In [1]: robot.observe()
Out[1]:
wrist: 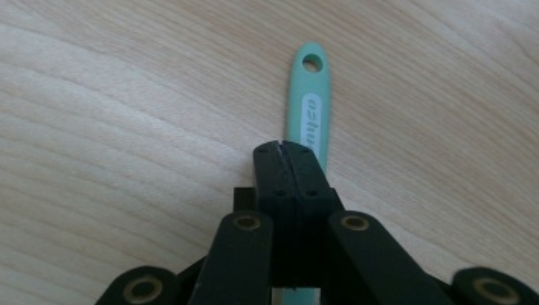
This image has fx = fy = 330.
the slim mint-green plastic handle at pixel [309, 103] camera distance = 107 mm
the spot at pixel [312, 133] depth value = 103 mm
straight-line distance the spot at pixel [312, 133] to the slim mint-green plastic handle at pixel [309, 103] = 11 mm
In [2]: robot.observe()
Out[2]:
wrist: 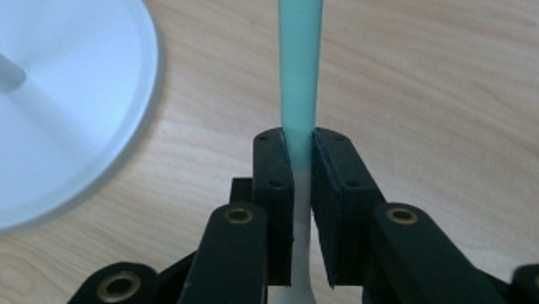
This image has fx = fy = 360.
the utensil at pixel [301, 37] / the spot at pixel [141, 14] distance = 209 mm
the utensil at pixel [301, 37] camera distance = 83 mm
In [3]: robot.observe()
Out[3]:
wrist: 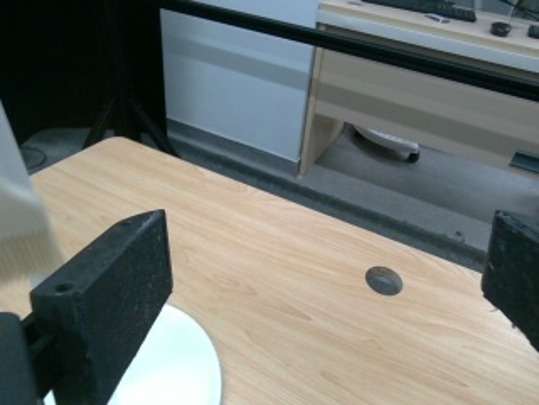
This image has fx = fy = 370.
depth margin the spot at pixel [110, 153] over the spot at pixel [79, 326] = 597 mm
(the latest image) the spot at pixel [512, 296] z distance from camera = 82 mm
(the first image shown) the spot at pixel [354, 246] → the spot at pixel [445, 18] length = 120 mm
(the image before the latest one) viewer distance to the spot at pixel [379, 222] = 68 mm
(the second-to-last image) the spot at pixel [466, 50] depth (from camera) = 230 mm
